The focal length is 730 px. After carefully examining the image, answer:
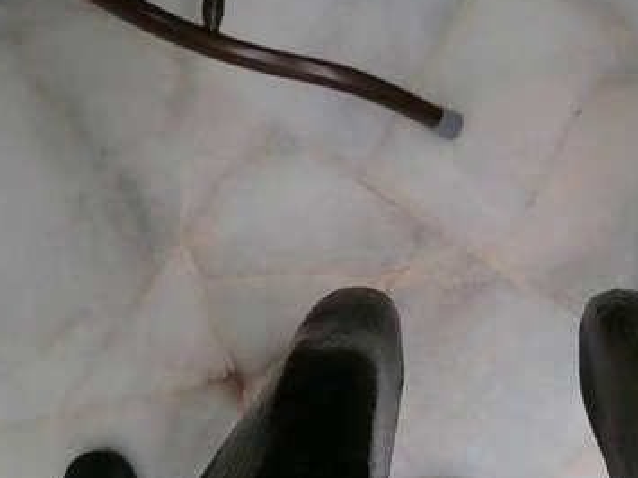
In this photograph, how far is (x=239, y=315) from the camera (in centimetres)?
69.6

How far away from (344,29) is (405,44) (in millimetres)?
65

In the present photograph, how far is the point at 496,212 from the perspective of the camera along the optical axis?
0.677 meters

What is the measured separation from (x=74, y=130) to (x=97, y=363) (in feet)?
0.801

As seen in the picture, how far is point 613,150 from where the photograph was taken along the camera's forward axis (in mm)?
673

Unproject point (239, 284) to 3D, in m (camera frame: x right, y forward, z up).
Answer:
(-0.075, 0.703, -0.045)

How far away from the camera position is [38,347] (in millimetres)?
723

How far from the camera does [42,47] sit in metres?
0.810

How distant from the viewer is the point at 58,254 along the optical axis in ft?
2.439

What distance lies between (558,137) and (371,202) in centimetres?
19.1

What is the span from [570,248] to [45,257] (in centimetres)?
51.3

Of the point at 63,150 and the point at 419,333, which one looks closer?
the point at 419,333

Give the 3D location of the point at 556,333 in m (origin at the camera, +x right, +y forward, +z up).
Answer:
(0.217, 0.643, -0.087)

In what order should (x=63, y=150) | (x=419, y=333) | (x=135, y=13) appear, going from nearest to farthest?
(x=135, y=13) < (x=419, y=333) < (x=63, y=150)

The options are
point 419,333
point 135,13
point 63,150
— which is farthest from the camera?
point 63,150

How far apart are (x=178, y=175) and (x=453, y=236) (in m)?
0.280

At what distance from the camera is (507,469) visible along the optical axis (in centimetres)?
62.2

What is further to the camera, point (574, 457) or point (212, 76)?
point (212, 76)

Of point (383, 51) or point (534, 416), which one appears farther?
point (383, 51)

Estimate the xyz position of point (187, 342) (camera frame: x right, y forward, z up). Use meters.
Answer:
(-0.124, 0.699, -0.099)

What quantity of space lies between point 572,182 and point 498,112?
0.099m

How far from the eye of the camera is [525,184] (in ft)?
2.228

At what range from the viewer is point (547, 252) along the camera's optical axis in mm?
661
